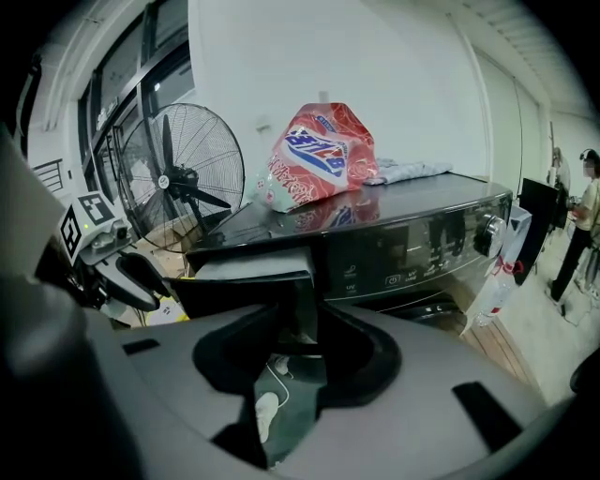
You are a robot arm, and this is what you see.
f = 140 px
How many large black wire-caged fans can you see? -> There is one large black fan.
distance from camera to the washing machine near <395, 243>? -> The z-distance from the camera to the washing machine near <395, 243> is 13.1 cm.
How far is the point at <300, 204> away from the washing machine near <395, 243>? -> The Euclidean distance from the point at <300, 204> to the washing machine near <395, 243> measures 15.5 cm.
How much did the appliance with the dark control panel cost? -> I can't tell what it cost from the photo.
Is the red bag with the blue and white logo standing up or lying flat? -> The bag is standing upright.
